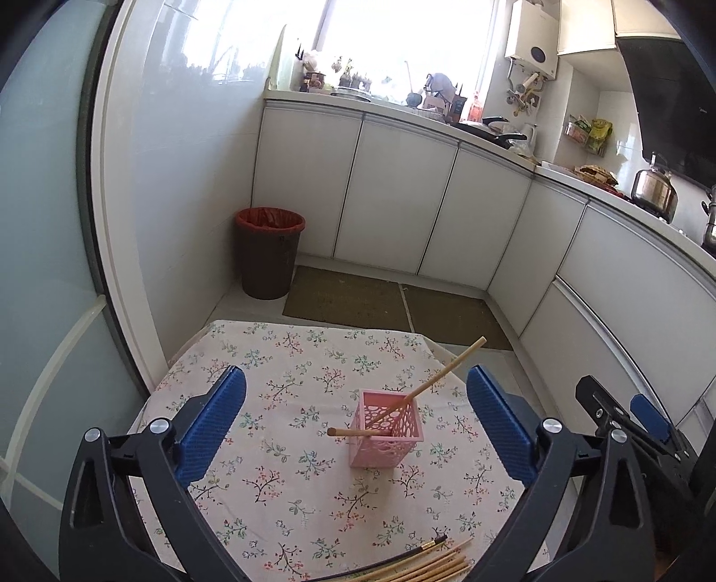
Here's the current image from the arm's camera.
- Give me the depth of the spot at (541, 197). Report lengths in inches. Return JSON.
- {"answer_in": 38}
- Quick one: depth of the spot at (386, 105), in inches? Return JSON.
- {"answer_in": 52}
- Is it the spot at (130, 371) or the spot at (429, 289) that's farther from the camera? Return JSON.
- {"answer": "spot at (429, 289)"}
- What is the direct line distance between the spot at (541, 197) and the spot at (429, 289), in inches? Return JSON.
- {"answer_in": 28}
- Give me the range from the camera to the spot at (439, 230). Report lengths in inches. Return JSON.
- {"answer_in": 46}
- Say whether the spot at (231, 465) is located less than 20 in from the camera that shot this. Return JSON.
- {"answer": true}
